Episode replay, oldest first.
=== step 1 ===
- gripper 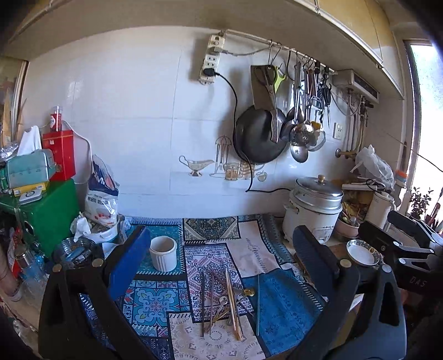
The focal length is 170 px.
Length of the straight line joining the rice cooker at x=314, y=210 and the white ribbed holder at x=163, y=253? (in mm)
540 mm.
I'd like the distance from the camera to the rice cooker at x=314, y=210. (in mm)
562 mm.
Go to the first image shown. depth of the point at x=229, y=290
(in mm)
421 mm.
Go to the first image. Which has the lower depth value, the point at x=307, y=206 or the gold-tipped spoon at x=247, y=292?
The gold-tipped spoon at x=247, y=292.
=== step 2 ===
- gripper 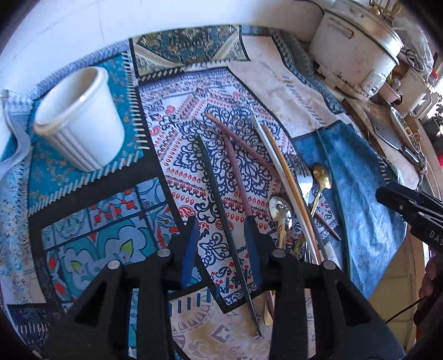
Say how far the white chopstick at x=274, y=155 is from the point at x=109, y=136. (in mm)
185 mm.
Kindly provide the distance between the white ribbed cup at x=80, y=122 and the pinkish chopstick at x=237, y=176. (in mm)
162 mm.
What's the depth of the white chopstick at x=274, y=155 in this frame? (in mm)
186 mm.
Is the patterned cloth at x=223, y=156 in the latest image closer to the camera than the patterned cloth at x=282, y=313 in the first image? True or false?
True.
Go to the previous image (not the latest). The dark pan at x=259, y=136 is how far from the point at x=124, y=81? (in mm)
536 mm.
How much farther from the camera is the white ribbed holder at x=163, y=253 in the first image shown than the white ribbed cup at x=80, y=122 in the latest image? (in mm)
341 mm.
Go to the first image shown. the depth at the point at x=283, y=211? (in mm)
816 mm.
